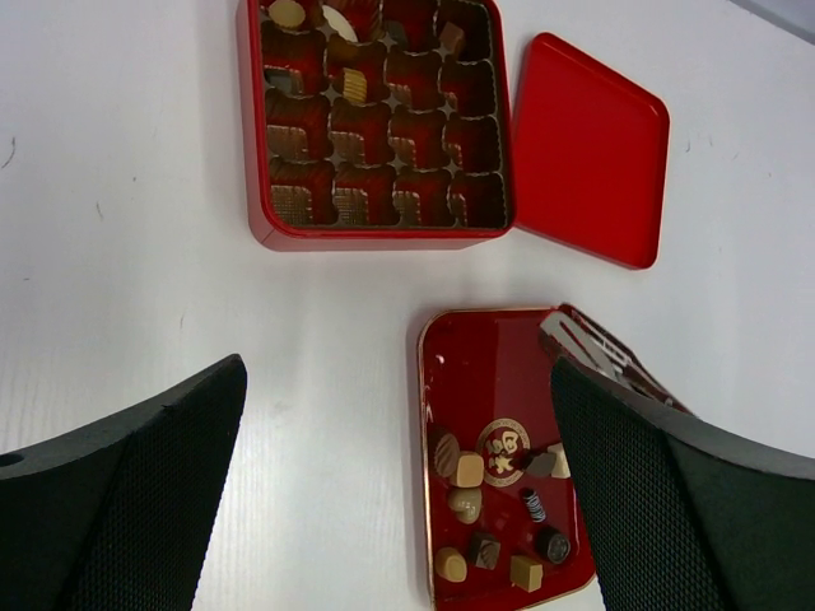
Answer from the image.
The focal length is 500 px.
the flat red tray near <490, 369> left-right relation to gripper - Right
the red compartmented box near <382, 238> along-axis offset from the jaw tips - 16.1 centimetres
the flat red tray near <490, 369> camera depth - 41.1 centimetres
hand lateral shift for the red compartmented box near <382, 238> - 1.2 centimetres left
